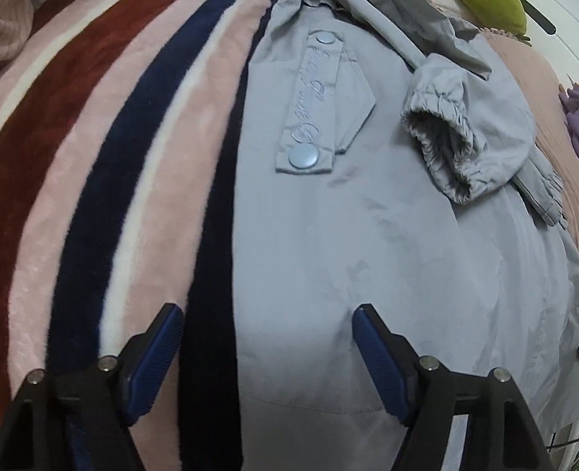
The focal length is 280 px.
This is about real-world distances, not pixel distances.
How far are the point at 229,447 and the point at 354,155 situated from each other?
17.6 centimetres

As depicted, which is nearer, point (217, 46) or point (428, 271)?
point (428, 271)

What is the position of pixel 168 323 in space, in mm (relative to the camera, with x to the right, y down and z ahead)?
(-46, 34, 95)

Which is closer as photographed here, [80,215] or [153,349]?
[153,349]

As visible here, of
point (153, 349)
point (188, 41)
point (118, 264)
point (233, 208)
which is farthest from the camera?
point (188, 41)

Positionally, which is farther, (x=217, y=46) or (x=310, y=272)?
(x=217, y=46)

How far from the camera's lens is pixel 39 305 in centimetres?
9.4

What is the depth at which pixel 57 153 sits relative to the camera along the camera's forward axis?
0.395 feet

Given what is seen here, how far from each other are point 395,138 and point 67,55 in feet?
0.929

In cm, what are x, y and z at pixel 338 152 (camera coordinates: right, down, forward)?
(3.0, -5.1, 16.2)

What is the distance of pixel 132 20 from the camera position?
6.97 inches

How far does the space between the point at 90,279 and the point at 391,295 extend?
15.2 centimetres

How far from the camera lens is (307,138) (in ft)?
0.527

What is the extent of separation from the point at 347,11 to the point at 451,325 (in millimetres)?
298

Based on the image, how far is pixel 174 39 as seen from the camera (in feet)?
0.584

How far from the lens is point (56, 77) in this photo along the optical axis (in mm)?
134

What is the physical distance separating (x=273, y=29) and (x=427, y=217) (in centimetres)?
20.8

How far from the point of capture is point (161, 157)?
14.0cm

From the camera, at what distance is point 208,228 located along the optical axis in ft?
0.436

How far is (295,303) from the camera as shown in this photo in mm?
127

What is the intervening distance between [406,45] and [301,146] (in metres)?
0.167

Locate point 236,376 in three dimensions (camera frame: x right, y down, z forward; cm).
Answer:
(-2.3, 6.4, 11.2)

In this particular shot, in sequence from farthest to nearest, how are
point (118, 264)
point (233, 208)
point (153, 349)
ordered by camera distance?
point (233, 208)
point (118, 264)
point (153, 349)
